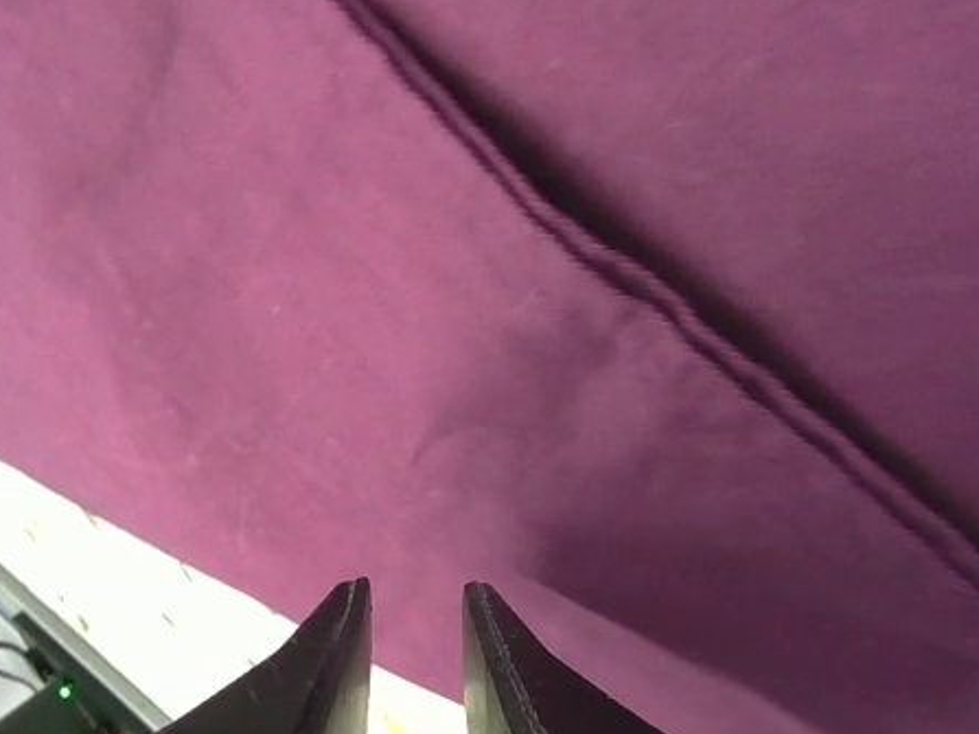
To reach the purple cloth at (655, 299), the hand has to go right.
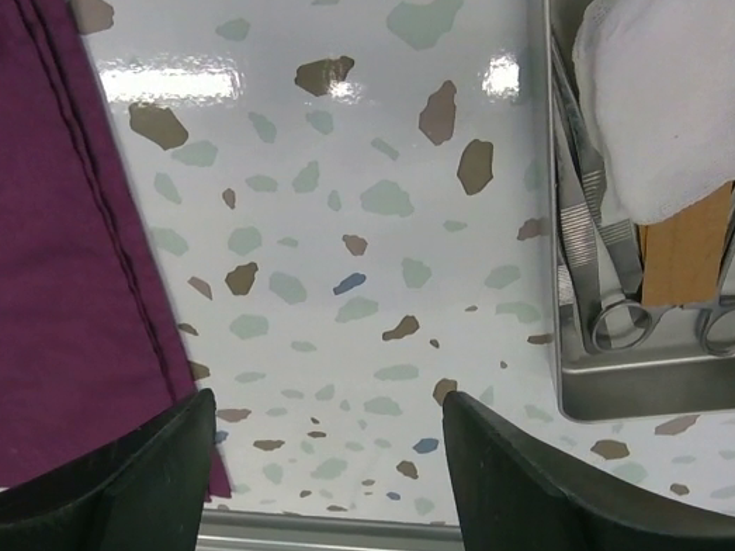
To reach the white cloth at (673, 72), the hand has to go right.
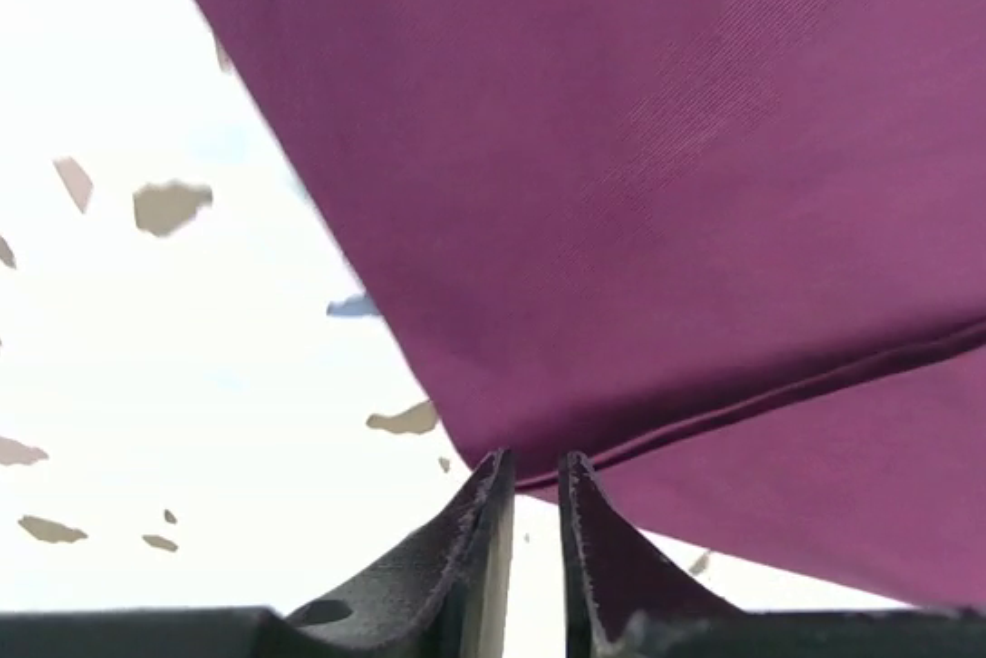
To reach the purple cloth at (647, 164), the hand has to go right.
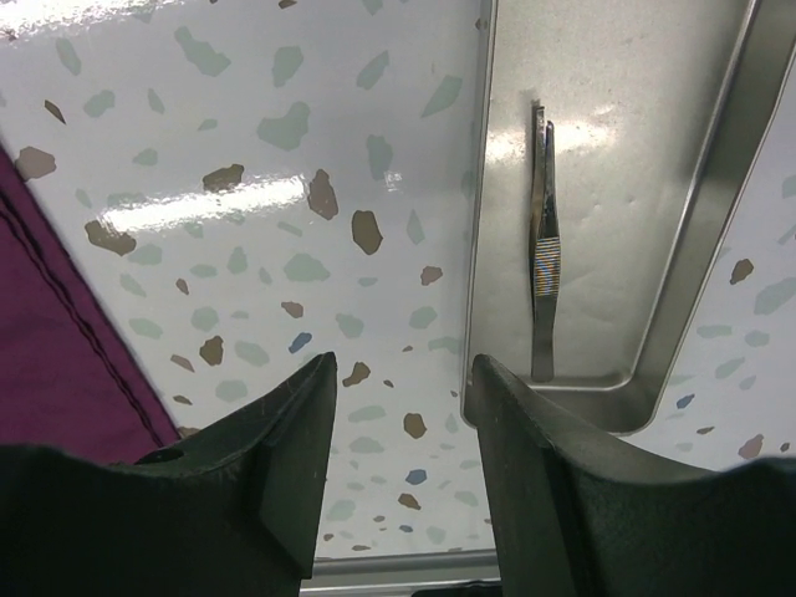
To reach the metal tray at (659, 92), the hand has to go right.
